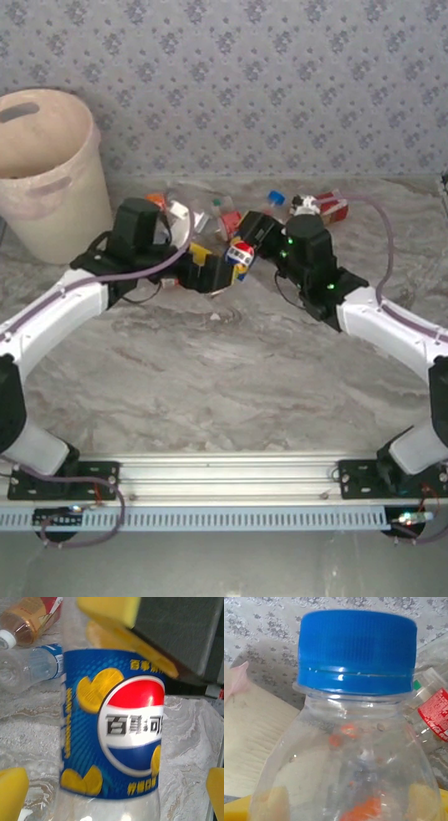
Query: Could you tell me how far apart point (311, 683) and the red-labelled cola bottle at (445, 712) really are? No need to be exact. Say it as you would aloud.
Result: Nine inches
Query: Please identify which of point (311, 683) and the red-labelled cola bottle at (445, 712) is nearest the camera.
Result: Point (311, 683)
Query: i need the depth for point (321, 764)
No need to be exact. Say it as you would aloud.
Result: Three inches
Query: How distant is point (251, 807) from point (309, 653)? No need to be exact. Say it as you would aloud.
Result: Two inches
